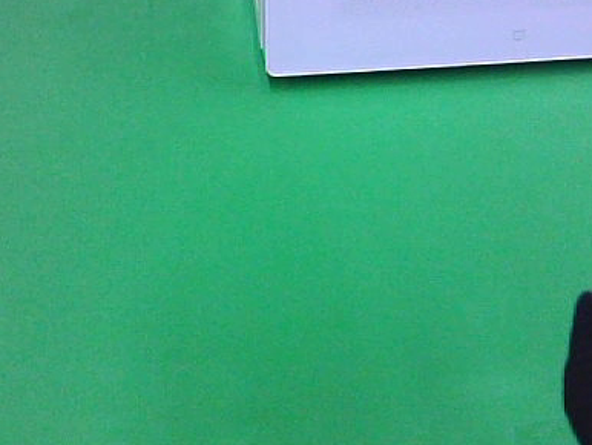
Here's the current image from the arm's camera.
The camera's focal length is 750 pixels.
<question>Tell me: pixel (x=220, y=65) or pixel (x=105, y=252), which is nearer the camera?
[1] pixel (x=105, y=252) [2] pixel (x=220, y=65)</question>
<answer>[1]</answer>
<question>Say the depth of pixel (x=367, y=263).
[1] 23.4 cm [2] 46.3 cm</question>
<answer>[2]</answer>
<question>I want to know how far pixel (x=482, y=129) is from the camera.
[1] 24.6 cm [2] 53.3 cm</question>
<answer>[2]</answer>
<question>Determine whether pixel (x=562, y=276) or pixel (x=218, y=86) is closer to the camera.
[1] pixel (x=562, y=276) [2] pixel (x=218, y=86)</question>
<answer>[1]</answer>
